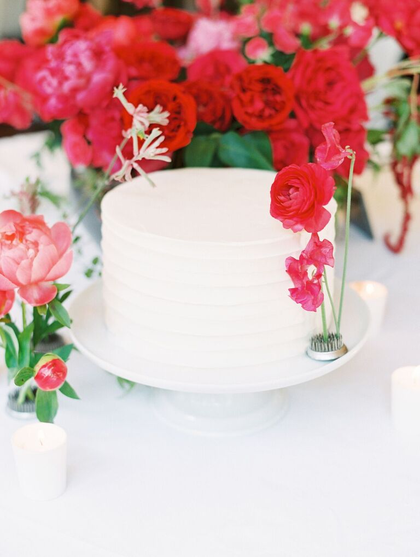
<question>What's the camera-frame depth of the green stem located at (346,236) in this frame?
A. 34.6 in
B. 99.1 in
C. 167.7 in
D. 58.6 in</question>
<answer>A</answer>
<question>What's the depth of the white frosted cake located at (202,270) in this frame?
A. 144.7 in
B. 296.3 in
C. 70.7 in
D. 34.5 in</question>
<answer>D</answer>
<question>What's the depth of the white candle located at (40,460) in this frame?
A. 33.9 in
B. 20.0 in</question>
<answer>A</answer>
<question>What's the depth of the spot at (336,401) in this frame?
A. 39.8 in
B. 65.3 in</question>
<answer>A</answer>
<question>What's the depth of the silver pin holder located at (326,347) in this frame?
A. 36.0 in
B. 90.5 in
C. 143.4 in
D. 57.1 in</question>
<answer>A</answer>
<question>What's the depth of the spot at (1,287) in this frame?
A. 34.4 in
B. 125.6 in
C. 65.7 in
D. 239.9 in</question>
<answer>A</answer>
